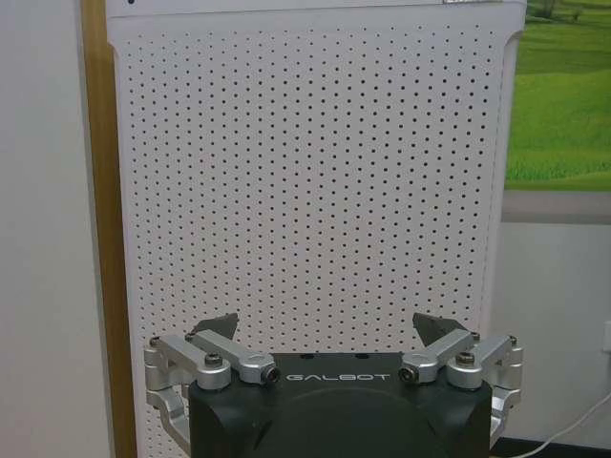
Between the point at (568,225) and the appliance at (305,173), what's the distance? Reply in plain English.
=> The vector from the point at (568,225) to the appliance at (305,173) has a length of 820 millimetres.
Find the distance between the appliance at (305,173) and the camera. Reply in plain English.
=> The camera depth at the appliance at (305,173) is 512 millimetres.
How far away does the point at (436,217) sit from the point where this was shot? Reply in plain English.
=> The z-distance from the camera to the point at (436,217) is 499 millimetres.
